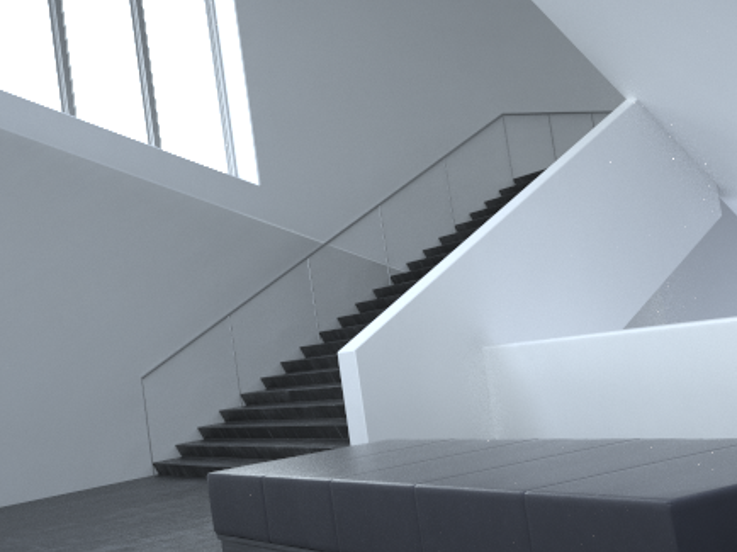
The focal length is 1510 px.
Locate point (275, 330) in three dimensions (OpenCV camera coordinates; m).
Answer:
(-1.30, 0.75, 21.46)

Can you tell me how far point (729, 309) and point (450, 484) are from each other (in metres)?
18.5

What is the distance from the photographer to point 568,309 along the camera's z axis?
16.3m

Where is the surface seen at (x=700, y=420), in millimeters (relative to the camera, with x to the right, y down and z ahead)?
(2627, 1137, 11943)

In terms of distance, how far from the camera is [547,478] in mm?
7339

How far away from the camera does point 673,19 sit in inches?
598

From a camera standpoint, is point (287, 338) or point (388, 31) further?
point (388, 31)

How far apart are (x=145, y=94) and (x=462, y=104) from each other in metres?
5.68

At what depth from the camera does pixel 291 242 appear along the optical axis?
71.6 feet

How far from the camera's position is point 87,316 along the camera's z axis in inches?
771

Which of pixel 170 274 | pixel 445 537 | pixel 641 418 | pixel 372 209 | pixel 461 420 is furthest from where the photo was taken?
pixel 372 209

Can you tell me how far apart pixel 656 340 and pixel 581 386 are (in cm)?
132

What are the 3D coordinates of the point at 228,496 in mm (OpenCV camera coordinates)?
(-973, 1531, 10723)

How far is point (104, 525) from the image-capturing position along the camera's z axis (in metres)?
14.3

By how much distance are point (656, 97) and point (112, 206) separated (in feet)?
23.9

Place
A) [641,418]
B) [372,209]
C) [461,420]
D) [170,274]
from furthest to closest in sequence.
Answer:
[372,209]
[170,274]
[461,420]
[641,418]

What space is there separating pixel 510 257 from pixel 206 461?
202 inches

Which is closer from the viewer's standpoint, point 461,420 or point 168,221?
point 461,420

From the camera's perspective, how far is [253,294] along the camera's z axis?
21.3 meters

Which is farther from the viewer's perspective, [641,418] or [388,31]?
[388,31]

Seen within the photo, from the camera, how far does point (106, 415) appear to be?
19.6m

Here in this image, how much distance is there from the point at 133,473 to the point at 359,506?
37.8ft

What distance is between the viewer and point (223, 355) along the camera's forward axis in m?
20.8
